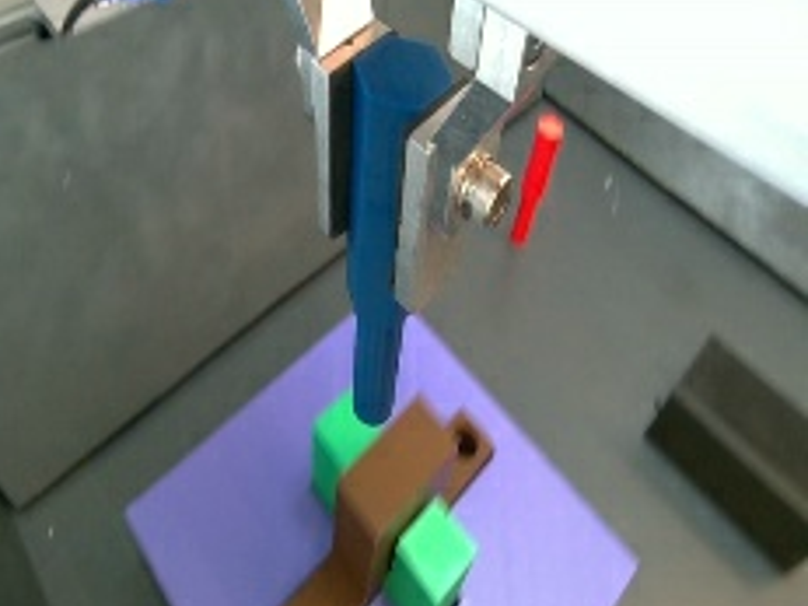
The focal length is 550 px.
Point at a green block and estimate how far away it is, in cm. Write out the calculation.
Location: (431, 558)
Opposite edges: (396, 555), (461, 582)
Apparent size = √((461 - 396)² + (582 - 555)²) = 70 px
Physical size ≈ 3.4 cm
Distance from the camera = focal length · physical size / apparent size = 550 · 3.4 / 70 = 26.7 cm
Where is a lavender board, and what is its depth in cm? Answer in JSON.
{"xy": [236, 527], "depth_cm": 33.6}
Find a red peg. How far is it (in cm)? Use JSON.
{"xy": [547, 138], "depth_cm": 46.7}
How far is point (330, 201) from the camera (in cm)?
15.3
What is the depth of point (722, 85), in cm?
6.2
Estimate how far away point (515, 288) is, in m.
0.518
